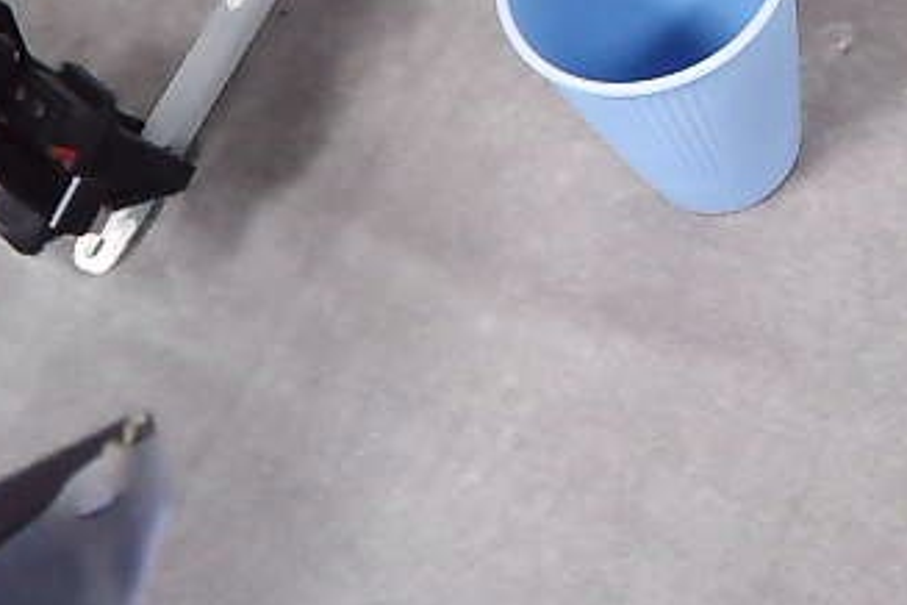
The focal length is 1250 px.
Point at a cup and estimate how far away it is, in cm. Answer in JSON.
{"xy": [655, 18], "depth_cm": 41.1}
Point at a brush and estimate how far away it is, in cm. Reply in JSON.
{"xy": [239, 18], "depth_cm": 50.4}
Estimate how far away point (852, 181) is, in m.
0.414
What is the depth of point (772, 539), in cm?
37.4
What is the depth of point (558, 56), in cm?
36.6
